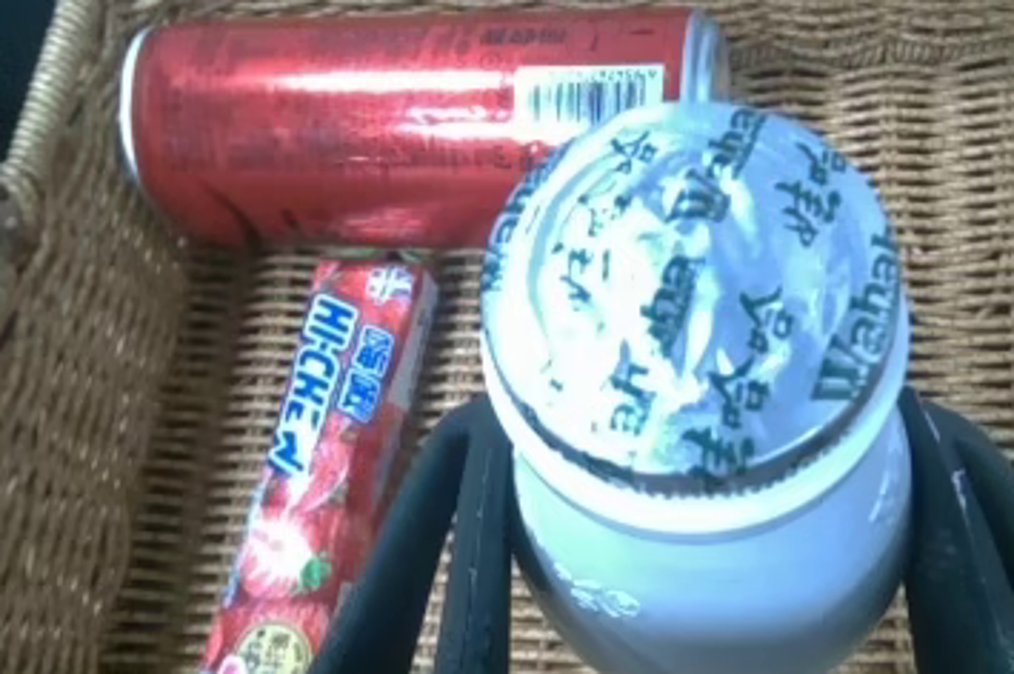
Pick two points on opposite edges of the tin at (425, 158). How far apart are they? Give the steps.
True size ≈ 5.6 cm
Edge pixels: (422, 15), (427, 246)
Apparent size = √((427 - 422)² + (246 - 15)²) = 231 px
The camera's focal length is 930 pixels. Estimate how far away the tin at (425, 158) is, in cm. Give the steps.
Depth = focal length · true size / apparent size = 930 · 5.6 / 231 = 22.5 cm
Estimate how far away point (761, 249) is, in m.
0.078
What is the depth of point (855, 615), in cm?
10.4
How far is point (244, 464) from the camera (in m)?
0.259
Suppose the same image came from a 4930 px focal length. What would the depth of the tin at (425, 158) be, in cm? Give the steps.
Depth = focal length · true size / apparent size = 4930 · 5.6 / 231 = 119.5 cm
